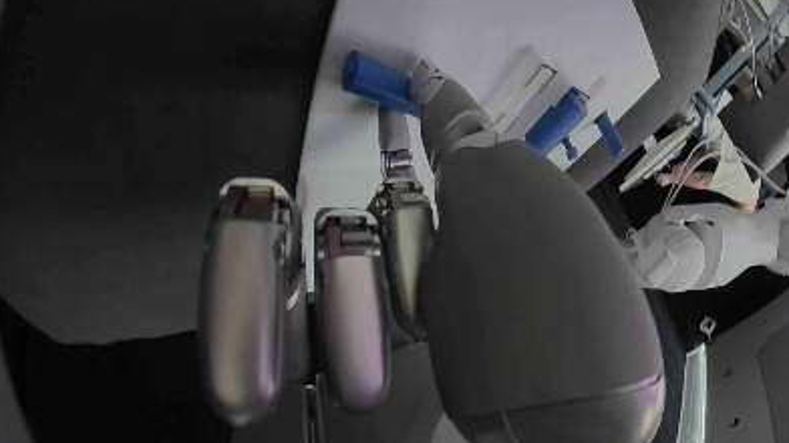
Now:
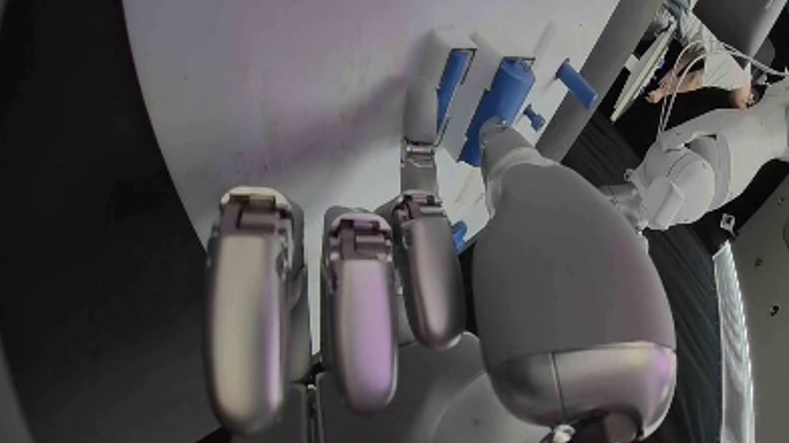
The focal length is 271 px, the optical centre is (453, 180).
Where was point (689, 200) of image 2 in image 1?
[679, 269]
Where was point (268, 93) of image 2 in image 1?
[420, 29]
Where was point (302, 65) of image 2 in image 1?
[450, 23]
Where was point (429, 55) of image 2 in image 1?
[523, 62]
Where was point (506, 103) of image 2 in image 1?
[564, 123]
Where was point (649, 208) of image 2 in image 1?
[643, 264]
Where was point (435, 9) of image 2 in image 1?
[539, 29]
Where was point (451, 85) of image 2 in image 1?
[530, 92]
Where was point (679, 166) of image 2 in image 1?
[676, 237]
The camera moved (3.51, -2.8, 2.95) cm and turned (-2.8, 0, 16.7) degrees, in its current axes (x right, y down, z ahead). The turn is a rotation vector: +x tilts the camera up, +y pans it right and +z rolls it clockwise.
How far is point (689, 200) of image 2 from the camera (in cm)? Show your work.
Same point in image 1: (679, 269)
Lens distortion: too large to triangulate
Depth by eye ≈ 29.5 cm
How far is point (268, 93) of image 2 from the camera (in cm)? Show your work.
Same point in image 1: (420, 29)
Lens distortion: too large to triangulate
Depth by eye ≈ 8.1 cm
